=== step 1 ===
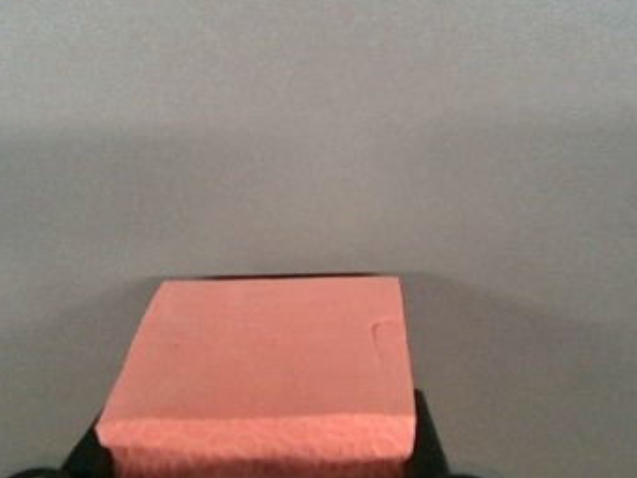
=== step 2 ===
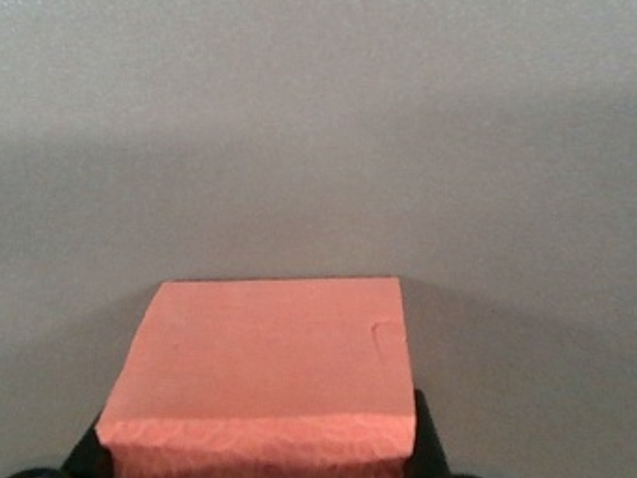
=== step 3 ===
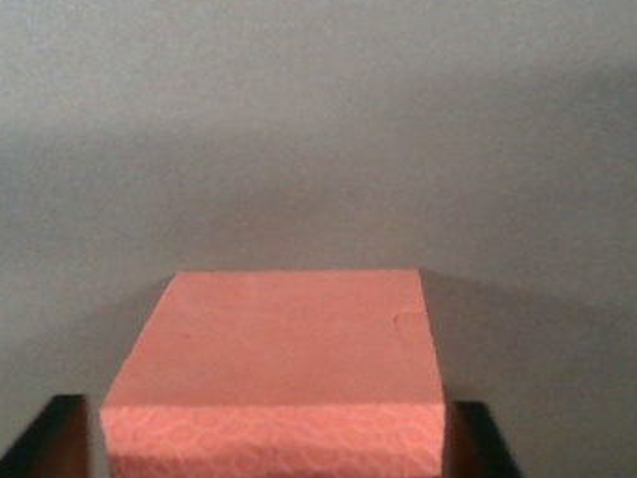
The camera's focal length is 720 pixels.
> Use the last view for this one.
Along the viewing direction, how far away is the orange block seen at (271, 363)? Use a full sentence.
The orange block seen at (271, 363) lies at roughly 13.4 cm from the camera.
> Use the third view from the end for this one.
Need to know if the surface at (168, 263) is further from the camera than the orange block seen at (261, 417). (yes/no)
Yes
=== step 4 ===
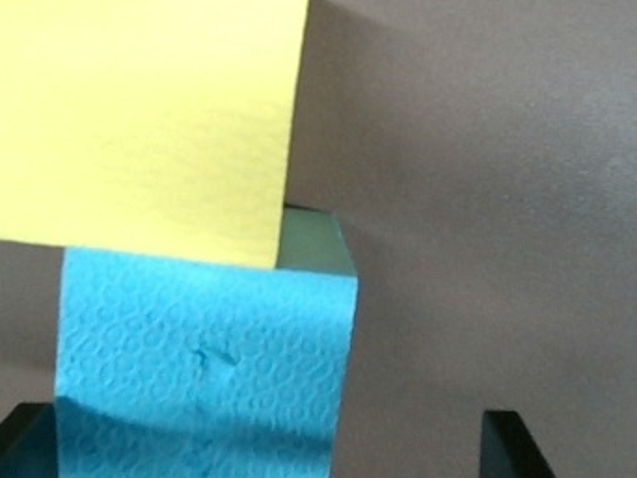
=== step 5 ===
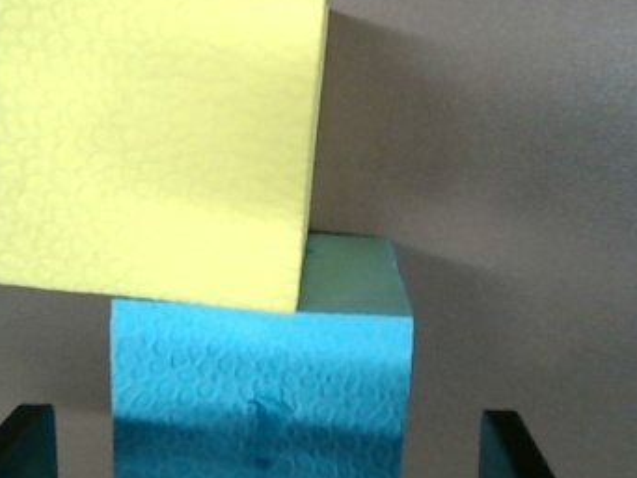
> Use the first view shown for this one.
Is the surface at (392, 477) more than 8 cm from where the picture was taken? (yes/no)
Yes
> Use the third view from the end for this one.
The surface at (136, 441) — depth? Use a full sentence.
The camera is separated from the surface at (136, 441) by 12.3 cm.
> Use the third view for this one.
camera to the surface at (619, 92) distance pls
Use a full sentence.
The surface at (619, 92) appears at a camera distance of 16.1 cm.
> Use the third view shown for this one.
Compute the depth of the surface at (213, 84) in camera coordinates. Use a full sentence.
Looking through the camera, the surface at (213, 84) is about 16.6 cm away.
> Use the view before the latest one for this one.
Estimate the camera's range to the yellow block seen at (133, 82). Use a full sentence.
The range from the camera to the yellow block seen at (133, 82) is 13.1 cm.
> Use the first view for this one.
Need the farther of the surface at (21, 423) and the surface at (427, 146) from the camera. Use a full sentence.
From the camera's viewpoint, the farther of the surface at (21, 423) and the surface at (427, 146) is the surface at (21, 423).
